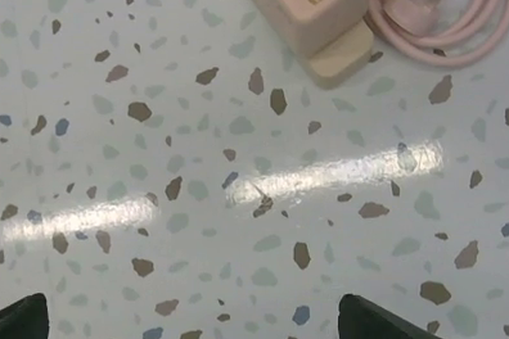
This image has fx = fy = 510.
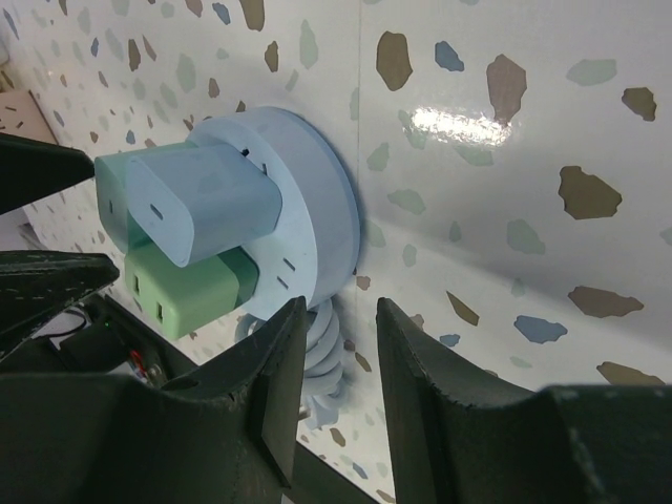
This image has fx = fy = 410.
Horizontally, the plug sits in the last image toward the left.
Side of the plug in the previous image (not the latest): right.
